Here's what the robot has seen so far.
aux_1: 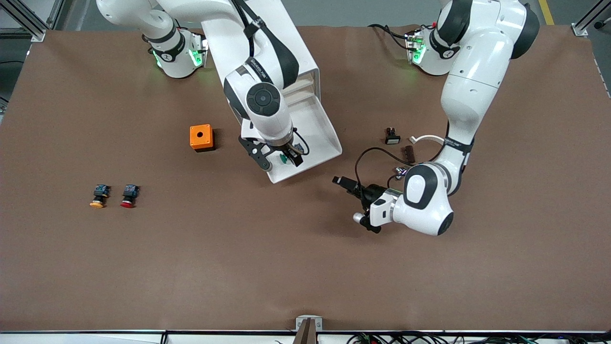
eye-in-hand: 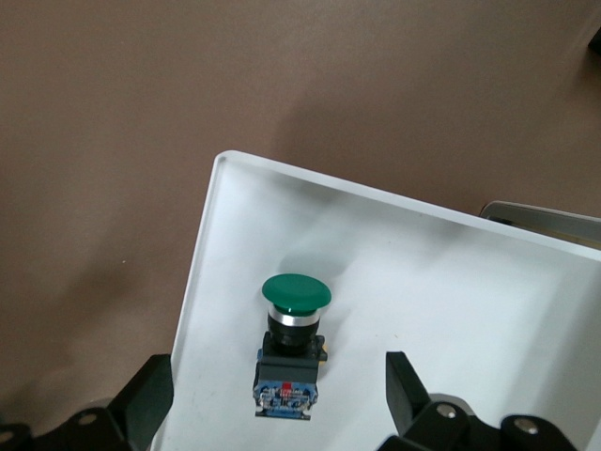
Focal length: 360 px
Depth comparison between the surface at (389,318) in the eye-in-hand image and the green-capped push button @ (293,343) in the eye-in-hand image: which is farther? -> Probably the surface at (389,318) in the eye-in-hand image.
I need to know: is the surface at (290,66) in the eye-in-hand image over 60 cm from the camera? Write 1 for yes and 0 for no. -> 0
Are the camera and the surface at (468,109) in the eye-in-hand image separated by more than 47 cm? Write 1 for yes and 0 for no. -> 0
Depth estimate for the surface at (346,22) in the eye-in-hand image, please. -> Close to 26.6 cm.
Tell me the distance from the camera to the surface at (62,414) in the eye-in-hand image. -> It's about 32.1 cm away.
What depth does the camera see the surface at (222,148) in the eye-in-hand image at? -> Approximately 28.1 cm.
